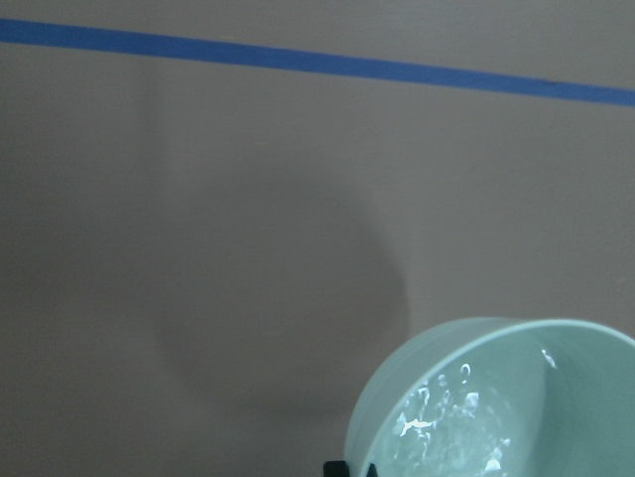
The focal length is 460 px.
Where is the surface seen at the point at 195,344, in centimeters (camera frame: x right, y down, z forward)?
(-5.9, 5.1, 22.5)

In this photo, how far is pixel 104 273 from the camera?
0.213 metres

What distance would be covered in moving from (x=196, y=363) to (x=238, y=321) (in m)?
0.028

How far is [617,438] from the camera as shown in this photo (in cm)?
18.5

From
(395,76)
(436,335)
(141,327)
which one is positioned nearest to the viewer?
(436,335)

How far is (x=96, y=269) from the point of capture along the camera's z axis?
0.212m

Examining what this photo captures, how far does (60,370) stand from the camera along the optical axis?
0.693ft

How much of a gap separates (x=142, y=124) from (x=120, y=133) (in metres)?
0.011

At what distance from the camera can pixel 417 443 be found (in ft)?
0.651

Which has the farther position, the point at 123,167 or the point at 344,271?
the point at 344,271

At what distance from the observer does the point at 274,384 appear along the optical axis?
235 mm

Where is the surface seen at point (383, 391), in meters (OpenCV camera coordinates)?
(0.027, 0.062, 0.189)

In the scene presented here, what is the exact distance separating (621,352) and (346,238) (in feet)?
0.422

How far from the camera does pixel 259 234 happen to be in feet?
0.750

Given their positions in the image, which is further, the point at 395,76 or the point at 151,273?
the point at 395,76

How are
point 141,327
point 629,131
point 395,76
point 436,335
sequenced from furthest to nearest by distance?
point 629,131
point 395,76
point 141,327
point 436,335

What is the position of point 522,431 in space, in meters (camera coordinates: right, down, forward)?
(0.090, 0.084, 0.203)

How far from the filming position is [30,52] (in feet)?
0.654

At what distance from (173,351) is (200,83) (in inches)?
5.05

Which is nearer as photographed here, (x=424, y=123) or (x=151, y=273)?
(x=151, y=273)

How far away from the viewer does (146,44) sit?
8.28 inches

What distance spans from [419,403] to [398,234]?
88 millimetres

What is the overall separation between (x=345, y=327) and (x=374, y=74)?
132 millimetres
